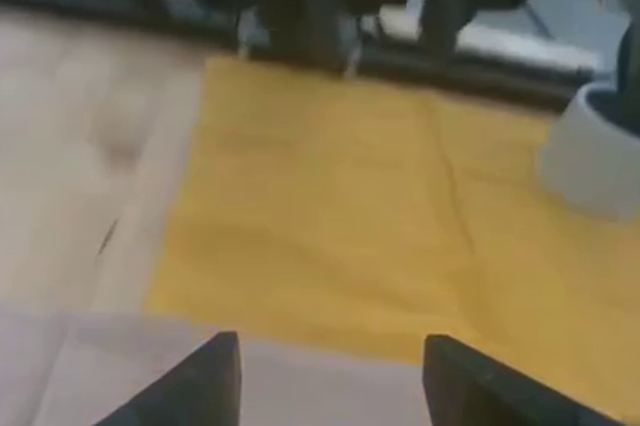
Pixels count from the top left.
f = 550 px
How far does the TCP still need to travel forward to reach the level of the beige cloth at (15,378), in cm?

14.1

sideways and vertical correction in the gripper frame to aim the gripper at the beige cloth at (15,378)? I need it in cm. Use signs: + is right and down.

(-13.8, 8.8)

